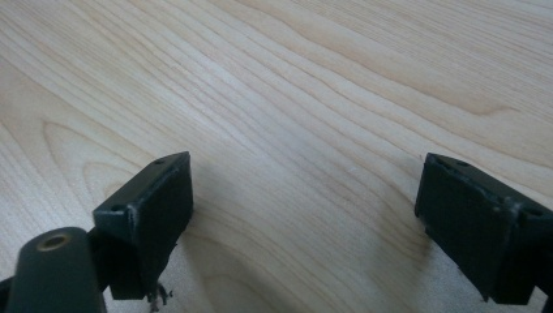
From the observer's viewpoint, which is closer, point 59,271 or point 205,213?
point 59,271

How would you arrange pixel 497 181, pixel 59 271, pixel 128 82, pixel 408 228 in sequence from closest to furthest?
pixel 59 271, pixel 497 181, pixel 408 228, pixel 128 82

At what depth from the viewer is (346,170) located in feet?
0.362

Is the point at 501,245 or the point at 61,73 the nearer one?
the point at 501,245

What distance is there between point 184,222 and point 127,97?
0.225ft

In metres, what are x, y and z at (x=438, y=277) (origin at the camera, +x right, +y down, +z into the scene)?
(0.054, 0.040, 0.093)

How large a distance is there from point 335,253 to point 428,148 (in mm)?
58

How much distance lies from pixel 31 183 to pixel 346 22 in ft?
0.524

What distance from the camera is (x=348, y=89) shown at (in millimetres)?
129

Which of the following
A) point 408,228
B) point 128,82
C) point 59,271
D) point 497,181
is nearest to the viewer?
point 59,271

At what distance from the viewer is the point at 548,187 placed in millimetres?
107

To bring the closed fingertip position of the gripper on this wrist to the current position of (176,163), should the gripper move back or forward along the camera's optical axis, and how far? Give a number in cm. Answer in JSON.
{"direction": "back", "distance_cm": 3.6}

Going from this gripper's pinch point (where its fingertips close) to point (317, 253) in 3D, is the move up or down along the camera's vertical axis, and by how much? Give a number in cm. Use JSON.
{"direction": "down", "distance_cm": 2.7}

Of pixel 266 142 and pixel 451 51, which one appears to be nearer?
pixel 266 142

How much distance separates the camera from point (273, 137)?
0.117 metres

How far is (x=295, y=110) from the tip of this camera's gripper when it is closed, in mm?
29

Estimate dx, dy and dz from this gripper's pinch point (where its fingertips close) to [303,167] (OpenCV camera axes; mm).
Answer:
(2, -2, -1)

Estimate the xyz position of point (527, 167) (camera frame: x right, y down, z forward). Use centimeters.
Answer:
(9.9, 0.4, 11.1)

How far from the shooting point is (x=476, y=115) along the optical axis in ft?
0.400

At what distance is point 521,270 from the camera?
6.2 cm

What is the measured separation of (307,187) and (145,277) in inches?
2.49

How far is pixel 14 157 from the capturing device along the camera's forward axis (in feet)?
0.372

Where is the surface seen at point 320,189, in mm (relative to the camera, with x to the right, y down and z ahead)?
(17, 13, 107)

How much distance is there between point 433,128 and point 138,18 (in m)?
0.157

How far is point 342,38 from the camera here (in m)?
0.144

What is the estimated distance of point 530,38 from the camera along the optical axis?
0.471 ft

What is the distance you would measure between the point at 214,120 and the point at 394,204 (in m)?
0.079
